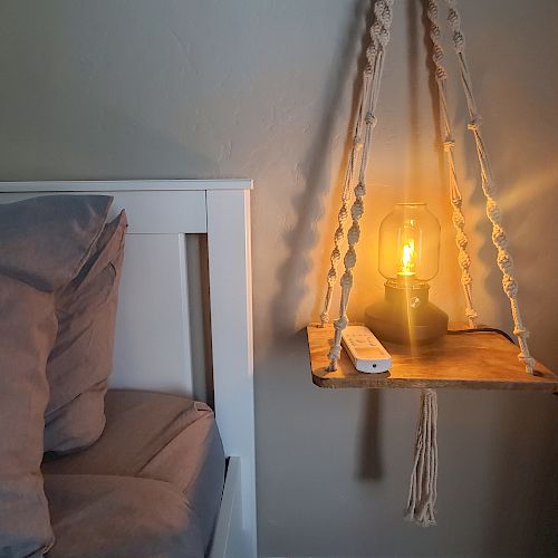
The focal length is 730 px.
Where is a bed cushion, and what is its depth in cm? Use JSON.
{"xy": [85, 346], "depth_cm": 108.2}
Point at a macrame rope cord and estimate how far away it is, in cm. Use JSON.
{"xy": [347, 192], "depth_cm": 118.7}
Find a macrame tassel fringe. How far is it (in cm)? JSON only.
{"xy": [424, 464], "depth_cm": 122.0}
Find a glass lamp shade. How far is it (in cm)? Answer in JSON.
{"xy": [410, 243], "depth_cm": 117.9}
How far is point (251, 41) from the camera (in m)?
1.182
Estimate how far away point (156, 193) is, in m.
1.205
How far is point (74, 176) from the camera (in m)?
1.238
